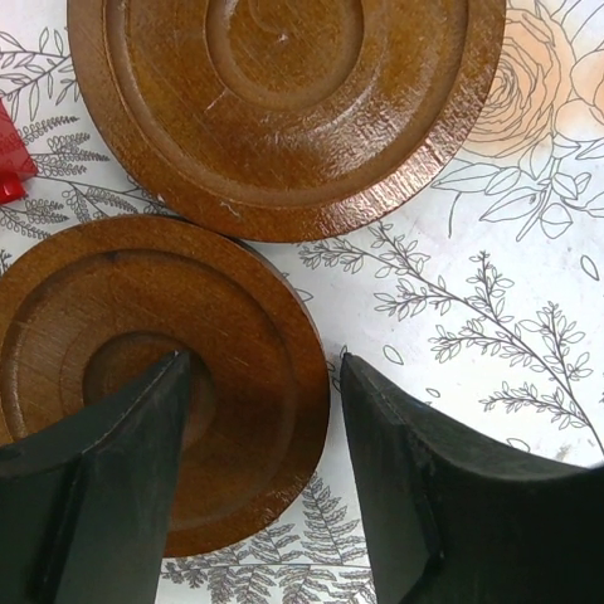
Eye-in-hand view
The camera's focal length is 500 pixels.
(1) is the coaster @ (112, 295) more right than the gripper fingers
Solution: No
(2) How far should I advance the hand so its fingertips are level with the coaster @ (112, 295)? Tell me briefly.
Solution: 1.1 cm in the pointing direction.
